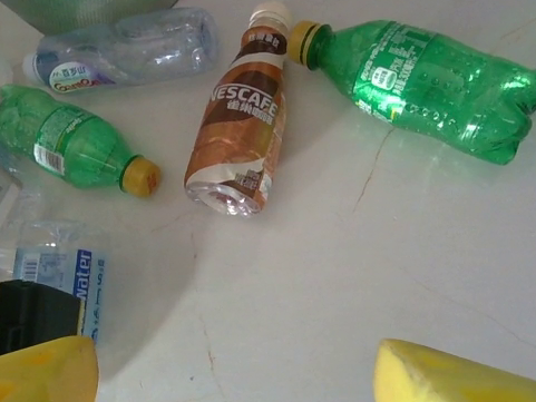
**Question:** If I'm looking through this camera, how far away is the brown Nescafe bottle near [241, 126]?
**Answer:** That's 28.4 centimeters.

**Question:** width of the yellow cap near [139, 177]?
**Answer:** Looks like 2.9 centimeters.

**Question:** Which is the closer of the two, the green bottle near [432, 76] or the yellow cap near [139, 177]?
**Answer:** The green bottle is nearer.

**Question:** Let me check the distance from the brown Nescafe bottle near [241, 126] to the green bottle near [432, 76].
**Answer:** That's roughly 11.6 centimeters.

